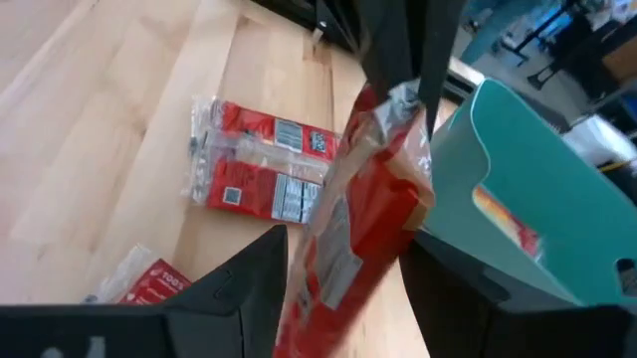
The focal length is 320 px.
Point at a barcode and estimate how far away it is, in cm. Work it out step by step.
Pixel: (289, 130)
Edge pixels: (275, 135), (302, 135)
Size in pixels = 302 - 275 = 27 px
Actual size ≈ 2.7 cm
Distance from the camera = focal length * actual size / size in pixels = 320 * 2.7 / 27 = 32.0 cm
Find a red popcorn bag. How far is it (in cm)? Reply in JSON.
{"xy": [262, 155], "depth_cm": 28.7}
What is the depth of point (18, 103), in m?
0.226
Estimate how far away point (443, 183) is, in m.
0.327
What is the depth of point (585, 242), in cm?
41.8
